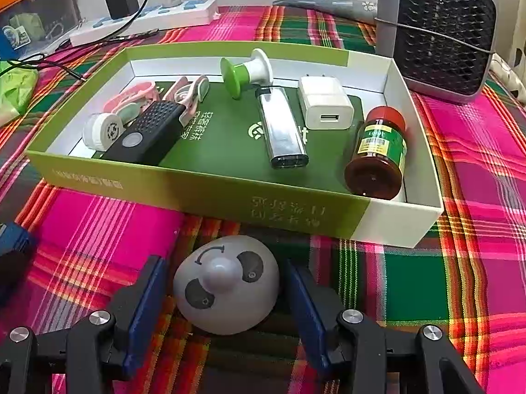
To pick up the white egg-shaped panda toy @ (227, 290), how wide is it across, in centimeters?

4.5

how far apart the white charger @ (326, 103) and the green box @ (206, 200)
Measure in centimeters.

9.9

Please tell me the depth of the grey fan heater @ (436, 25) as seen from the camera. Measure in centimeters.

14.5

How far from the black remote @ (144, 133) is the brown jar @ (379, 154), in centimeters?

12.9

